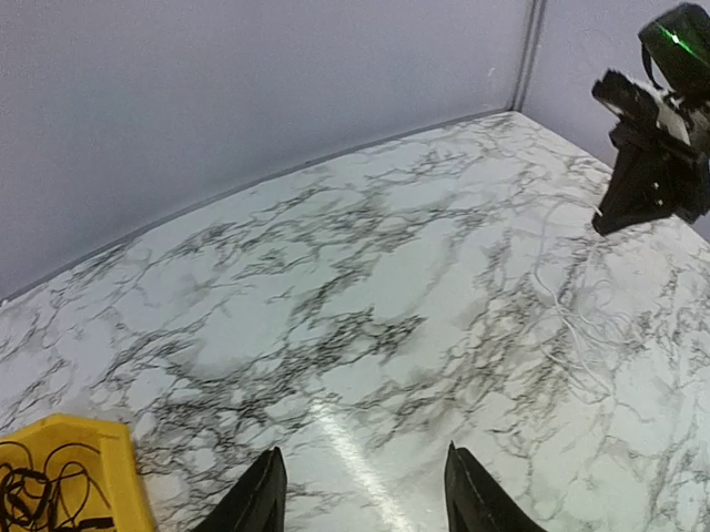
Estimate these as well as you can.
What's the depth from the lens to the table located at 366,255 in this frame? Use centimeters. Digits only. 44.1
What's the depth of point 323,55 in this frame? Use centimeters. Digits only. 48.1
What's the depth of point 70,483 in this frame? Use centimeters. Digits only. 23.8
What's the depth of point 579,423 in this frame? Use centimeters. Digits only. 29.7
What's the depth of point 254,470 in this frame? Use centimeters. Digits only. 8.0
